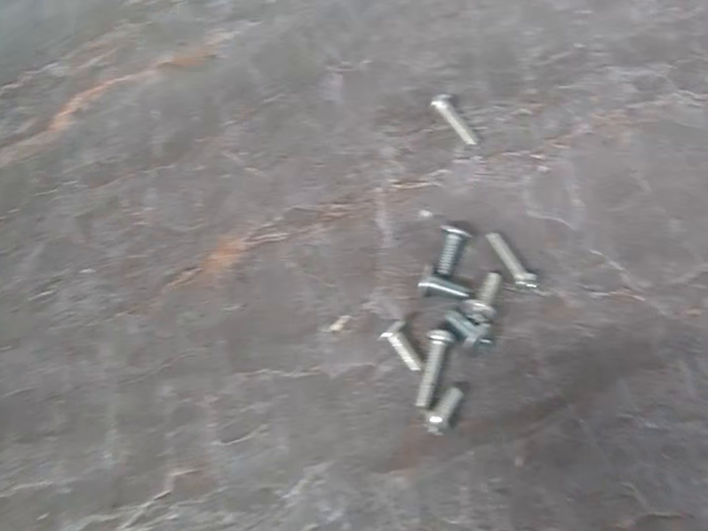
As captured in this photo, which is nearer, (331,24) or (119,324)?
(119,324)

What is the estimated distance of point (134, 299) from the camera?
0.24 meters

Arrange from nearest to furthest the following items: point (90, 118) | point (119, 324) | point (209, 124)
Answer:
point (119, 324), point (209, 124), point (90, 118)

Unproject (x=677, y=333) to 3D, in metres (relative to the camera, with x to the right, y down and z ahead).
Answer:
(0.102, 0.020, 0.174)

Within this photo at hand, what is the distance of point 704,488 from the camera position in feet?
0.51

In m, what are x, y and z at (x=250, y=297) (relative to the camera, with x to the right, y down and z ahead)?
(-0.035, 0.011, 0.224)

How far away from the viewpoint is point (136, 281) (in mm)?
242

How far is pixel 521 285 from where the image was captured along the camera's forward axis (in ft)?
0.63

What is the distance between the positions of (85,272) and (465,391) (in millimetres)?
155

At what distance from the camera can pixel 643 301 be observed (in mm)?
181

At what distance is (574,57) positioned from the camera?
0.23 metres

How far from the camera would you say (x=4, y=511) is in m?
0.22

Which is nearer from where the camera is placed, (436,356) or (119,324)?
(436,356)

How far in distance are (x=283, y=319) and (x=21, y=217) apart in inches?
5.09

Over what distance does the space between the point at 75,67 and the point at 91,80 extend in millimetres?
14

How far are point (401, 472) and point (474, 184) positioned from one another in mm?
98

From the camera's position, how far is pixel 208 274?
233mm

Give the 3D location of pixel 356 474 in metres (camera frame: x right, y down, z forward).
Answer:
(0.002, 0.060, 0.188)

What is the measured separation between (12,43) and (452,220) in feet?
0.80

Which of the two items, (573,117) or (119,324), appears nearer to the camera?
(573,117)

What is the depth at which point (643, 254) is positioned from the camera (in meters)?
0.19

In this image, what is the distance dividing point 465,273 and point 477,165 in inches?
1.61

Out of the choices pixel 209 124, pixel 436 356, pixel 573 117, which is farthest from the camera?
pixel 209 124
